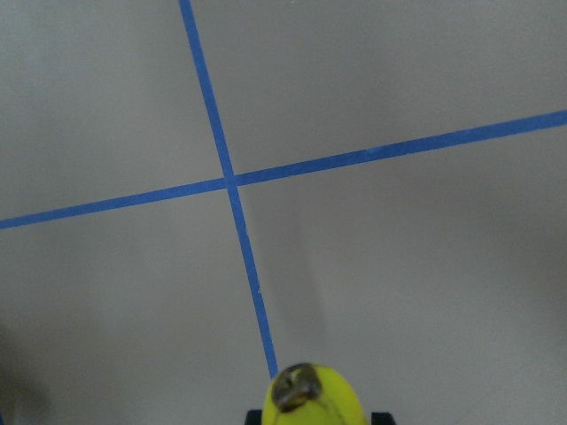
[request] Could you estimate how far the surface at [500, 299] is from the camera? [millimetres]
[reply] 316 millimetres.
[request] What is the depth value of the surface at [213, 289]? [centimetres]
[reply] 39.1 centimetres.
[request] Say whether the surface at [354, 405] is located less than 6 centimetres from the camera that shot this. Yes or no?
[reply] No.
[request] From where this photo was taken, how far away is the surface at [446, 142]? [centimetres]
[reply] 30.4 centimetres.
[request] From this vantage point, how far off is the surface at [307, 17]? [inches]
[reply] 12.4 inches.
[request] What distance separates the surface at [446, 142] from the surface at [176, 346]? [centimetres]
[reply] 32.0 centimetres.
